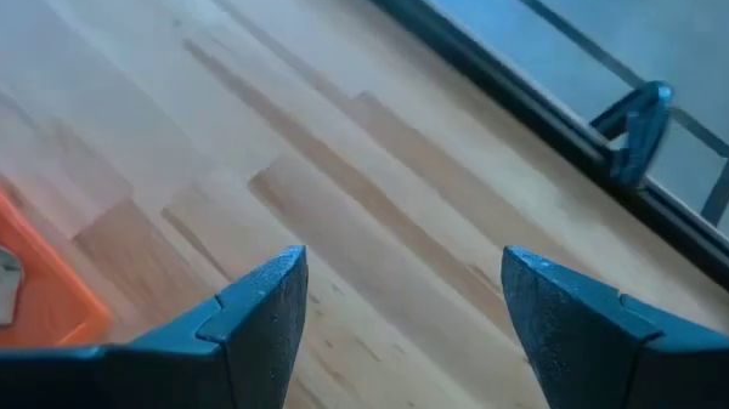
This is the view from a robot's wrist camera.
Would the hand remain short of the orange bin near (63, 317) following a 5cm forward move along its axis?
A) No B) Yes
B) Yes
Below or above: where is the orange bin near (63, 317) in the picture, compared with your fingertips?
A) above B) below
B) below
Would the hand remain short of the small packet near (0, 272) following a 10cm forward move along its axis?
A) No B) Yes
A) No
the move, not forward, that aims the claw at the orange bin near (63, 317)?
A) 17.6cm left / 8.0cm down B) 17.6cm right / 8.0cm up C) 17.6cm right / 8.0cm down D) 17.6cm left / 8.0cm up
A) 17.6cm left / 8.0cm down
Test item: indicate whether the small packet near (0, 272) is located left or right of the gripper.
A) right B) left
B) left
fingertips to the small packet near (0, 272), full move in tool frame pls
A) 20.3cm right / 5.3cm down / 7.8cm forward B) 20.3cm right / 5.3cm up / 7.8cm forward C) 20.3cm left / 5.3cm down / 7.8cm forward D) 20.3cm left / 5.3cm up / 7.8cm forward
C) 20.3cm left / 5.3cm down / 7.8cm forward
